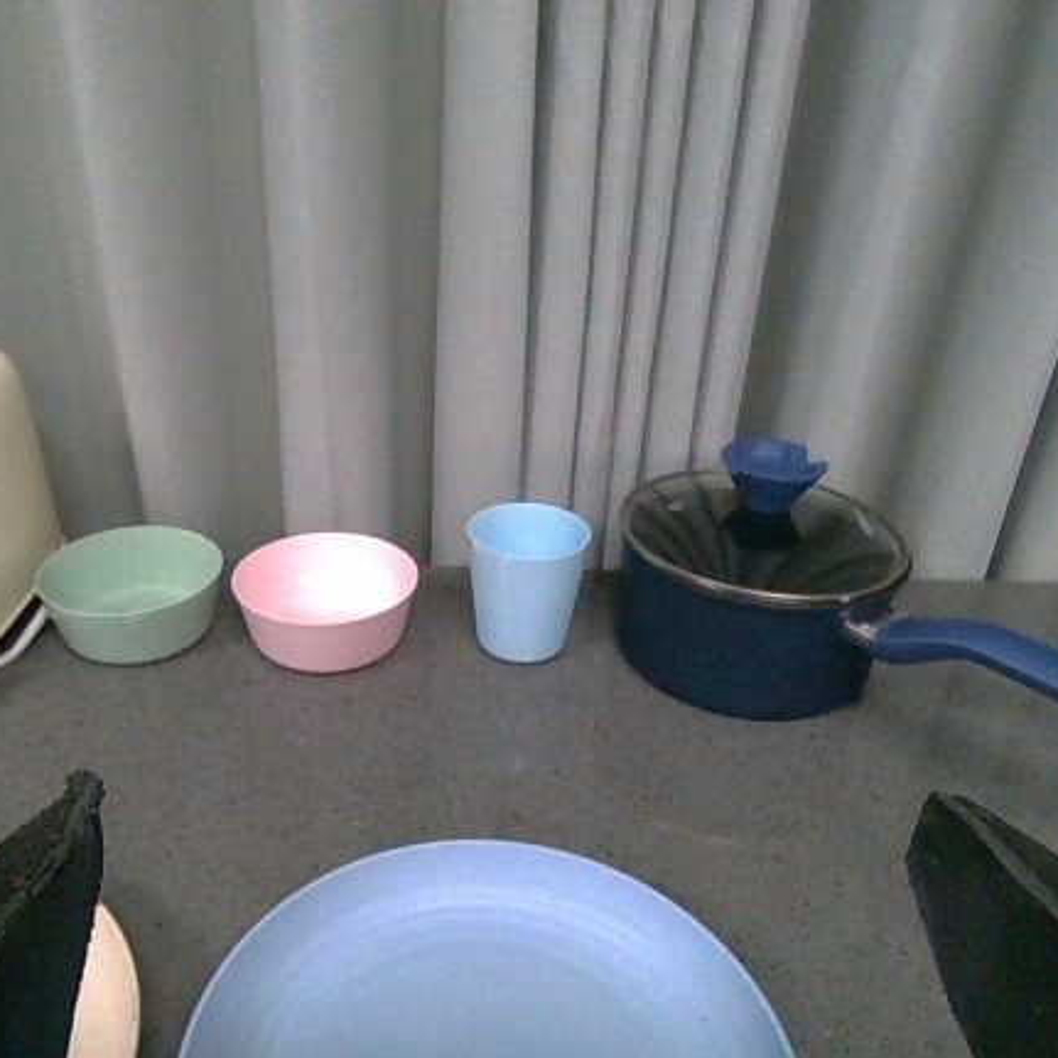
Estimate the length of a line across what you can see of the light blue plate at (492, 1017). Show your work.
Real span ≈ 21.7 cm
Edges: (197, 1008), (772, 1008)
Span in the image = 772 - 197 = 575 px
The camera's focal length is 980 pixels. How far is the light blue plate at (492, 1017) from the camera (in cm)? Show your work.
Distance = focal length * real span / span in the image = 980 * 21.7 / 575 = 37.0 cm
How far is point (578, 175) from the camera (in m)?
0.567
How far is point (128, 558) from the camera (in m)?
0.671
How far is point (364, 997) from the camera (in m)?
0.397
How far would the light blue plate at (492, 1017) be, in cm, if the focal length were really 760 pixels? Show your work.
Distance = focal length * real span / span in the image = 760 * 21.7 / 575 = 28.7 cm
